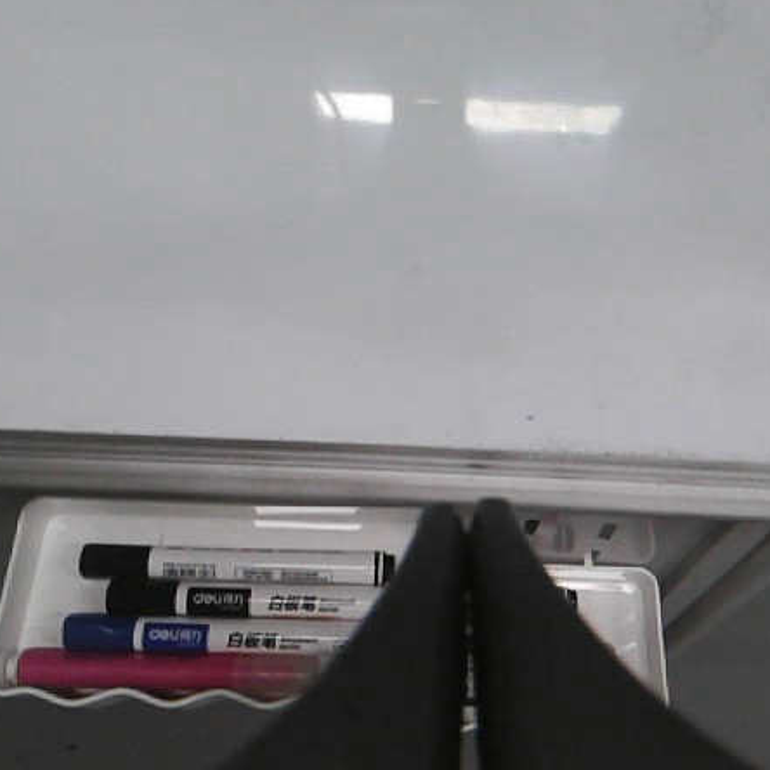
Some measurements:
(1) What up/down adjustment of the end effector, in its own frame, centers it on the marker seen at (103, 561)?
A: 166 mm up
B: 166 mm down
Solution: B
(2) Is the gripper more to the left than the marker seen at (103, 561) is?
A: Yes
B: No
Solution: B
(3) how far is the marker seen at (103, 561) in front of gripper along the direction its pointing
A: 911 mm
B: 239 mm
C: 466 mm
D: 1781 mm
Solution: B
